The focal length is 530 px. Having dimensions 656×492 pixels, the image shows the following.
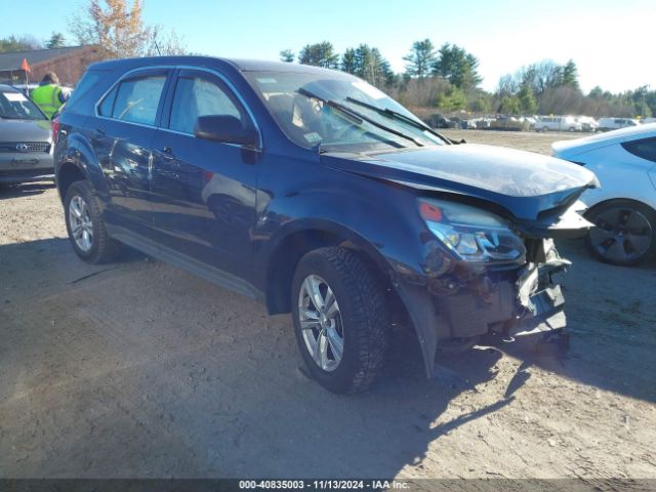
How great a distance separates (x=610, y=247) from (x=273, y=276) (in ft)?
13.8

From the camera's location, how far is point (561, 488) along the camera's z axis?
2.48 metres

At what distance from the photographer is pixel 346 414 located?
304 centimetres

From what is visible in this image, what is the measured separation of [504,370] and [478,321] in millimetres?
983

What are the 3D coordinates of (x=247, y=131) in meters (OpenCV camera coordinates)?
(-0.53, -0.75, 3.50)

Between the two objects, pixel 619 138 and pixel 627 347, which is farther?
pixel 619 138

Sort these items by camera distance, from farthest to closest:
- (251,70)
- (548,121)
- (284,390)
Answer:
1. (548,121)
2. (251,70)
3. (284,390)

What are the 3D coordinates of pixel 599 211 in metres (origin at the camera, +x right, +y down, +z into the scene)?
(3.01, -0.38, 5.88)

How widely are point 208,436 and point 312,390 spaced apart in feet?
2.34

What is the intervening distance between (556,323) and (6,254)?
575 cm

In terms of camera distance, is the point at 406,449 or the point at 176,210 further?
the point at 176,210

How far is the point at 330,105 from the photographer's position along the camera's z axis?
3893 millimetres

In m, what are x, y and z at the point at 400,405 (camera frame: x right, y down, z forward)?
(0.43, 0.94, 3.13)

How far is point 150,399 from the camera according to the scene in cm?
316

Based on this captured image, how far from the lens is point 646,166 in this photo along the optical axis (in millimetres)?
5688

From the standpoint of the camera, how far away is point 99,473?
2.56m

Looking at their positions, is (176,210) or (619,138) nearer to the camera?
(176,210)

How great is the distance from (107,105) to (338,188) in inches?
124

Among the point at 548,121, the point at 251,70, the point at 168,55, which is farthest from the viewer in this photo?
the point at 548,121

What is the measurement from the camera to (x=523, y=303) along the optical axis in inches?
114

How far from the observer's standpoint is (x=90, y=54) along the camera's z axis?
37.1 meters

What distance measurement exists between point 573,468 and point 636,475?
0.29 meters

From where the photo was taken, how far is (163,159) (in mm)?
4148
